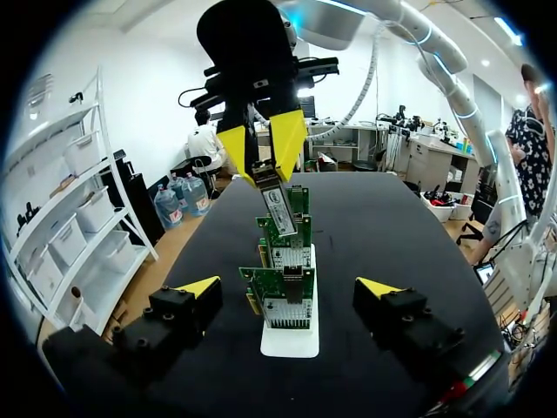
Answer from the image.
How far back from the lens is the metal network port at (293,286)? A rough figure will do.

143mm.

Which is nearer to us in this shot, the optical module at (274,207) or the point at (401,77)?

The optical module at (274,207).

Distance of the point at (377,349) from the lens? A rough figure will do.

182mm.

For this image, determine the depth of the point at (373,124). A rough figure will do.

2255mm.

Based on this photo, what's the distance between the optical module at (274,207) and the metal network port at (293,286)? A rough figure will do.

67mm.

